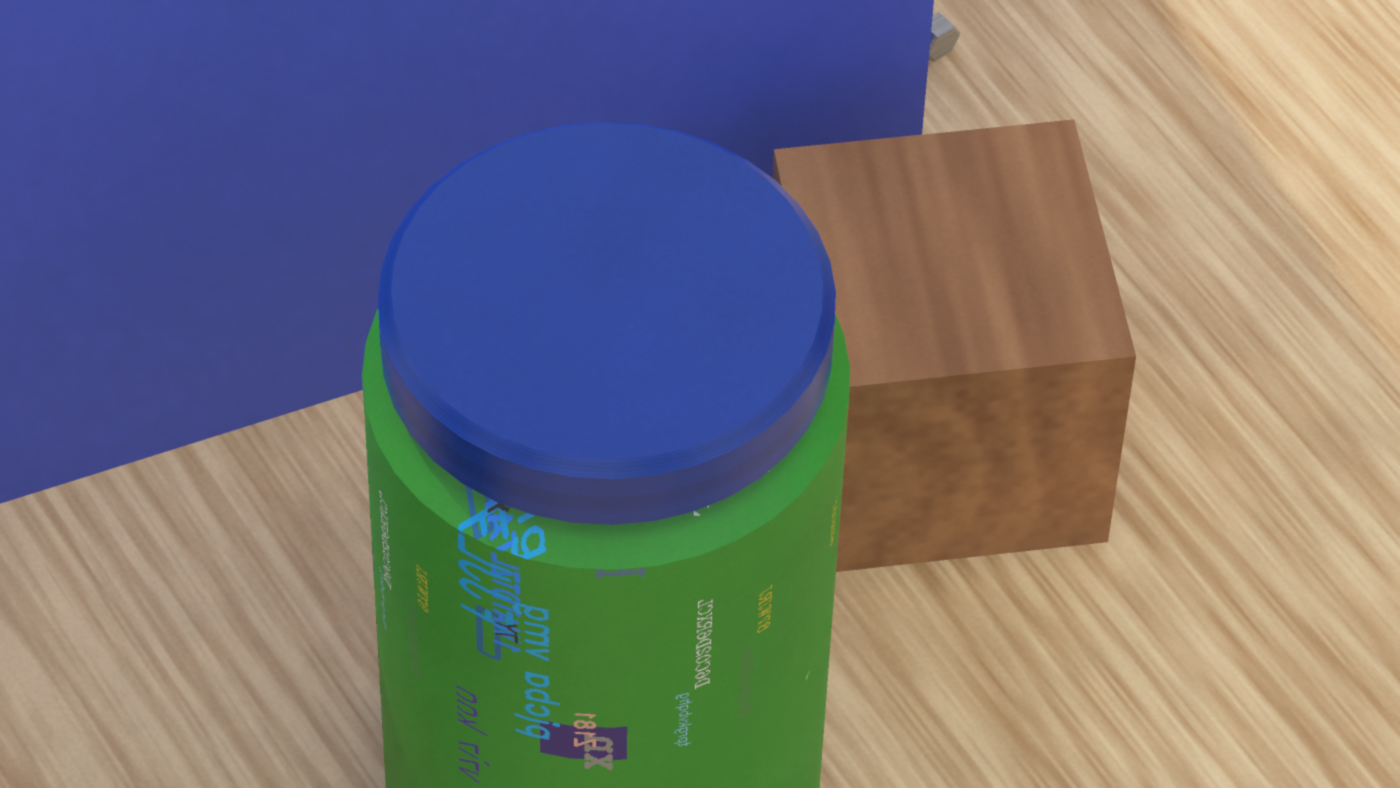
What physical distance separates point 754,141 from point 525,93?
0.055 metres

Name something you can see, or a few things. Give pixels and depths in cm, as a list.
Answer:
- jar (605, 470): 67.2 cm

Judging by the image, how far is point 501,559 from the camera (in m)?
0.688

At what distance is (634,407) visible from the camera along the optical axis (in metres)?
0.677

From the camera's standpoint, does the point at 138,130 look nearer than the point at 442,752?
No

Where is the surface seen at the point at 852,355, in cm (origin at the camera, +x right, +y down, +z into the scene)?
(2.6, -0.7, 80.5)

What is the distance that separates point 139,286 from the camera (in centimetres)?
81.9

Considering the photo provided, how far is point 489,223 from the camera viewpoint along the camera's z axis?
2.289ft

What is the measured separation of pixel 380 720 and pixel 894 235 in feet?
0.403

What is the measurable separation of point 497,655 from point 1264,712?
0.579 ft

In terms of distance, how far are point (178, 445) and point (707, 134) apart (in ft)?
0.365

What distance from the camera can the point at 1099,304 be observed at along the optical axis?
32.03 inches

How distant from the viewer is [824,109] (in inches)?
33.81

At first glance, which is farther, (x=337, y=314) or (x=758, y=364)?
(x=337, y=314)

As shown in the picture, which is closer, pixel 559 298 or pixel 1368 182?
pixel 559 298

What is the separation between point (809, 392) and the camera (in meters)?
0.685

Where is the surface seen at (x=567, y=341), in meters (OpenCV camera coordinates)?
(-0.019, -0.008, 0.684)

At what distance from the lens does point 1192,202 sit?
89.9 centimetres
